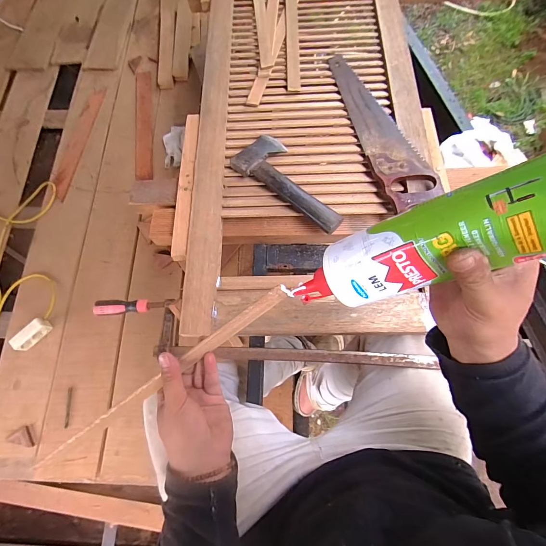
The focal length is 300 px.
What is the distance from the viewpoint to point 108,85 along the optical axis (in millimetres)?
1342

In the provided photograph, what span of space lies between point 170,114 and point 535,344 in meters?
2.028

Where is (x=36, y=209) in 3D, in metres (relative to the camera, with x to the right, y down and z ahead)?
(-0.919, -0.248, 1.160)

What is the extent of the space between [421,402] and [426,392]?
19 mm

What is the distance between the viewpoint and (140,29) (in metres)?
1.464

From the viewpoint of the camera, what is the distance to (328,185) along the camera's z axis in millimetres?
634

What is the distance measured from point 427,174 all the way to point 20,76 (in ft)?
5.960

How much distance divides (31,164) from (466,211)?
1.588m

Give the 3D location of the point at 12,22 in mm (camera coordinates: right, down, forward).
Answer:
(-1287, -1237, 1478)

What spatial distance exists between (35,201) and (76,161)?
224mm

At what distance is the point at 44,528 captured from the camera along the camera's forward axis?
4.378ft

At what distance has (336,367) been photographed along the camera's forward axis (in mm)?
726

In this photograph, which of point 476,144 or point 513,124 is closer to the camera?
point 476,144

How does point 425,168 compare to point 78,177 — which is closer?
point 425,168

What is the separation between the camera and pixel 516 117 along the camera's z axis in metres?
1.999

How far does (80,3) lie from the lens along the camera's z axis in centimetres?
152.5

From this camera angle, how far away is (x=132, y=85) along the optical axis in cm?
132.6

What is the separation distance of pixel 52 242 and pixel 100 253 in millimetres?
198

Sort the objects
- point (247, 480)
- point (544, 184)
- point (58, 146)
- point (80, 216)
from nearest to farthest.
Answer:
1. point (544, 184)
2. point (247, 480)
3. point (80, 216)
4. point (58, 146)

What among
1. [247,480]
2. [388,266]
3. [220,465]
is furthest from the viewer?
[247,480]

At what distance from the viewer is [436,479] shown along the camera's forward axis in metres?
0.369

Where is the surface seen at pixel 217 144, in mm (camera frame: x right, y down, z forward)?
(-122, -284, 661)

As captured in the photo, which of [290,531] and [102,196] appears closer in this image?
[290,531]
